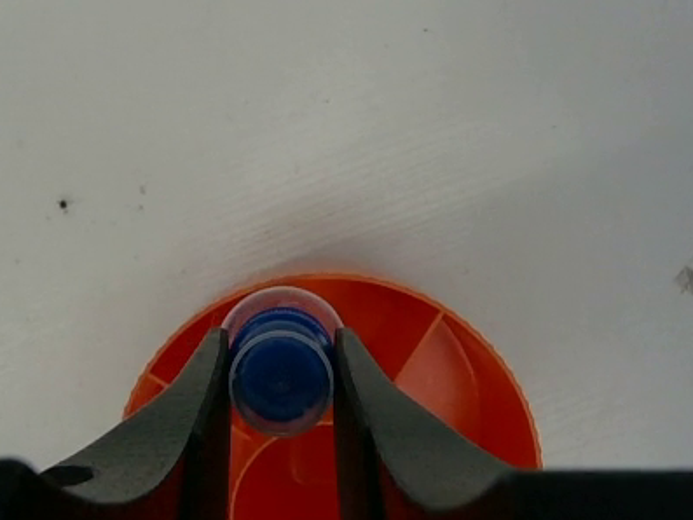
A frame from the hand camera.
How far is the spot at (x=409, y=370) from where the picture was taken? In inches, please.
9.3 inches
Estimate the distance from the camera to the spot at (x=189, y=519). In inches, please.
3.0 inches
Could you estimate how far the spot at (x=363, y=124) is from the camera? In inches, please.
13.0 inches
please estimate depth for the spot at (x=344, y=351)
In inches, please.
5.2 inches
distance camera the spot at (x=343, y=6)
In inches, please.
12.9 inches
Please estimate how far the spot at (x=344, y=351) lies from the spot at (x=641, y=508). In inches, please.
3.9 inches
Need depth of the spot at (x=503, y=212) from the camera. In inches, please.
13.1 inches
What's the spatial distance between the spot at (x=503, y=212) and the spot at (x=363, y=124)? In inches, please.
3.1 inches
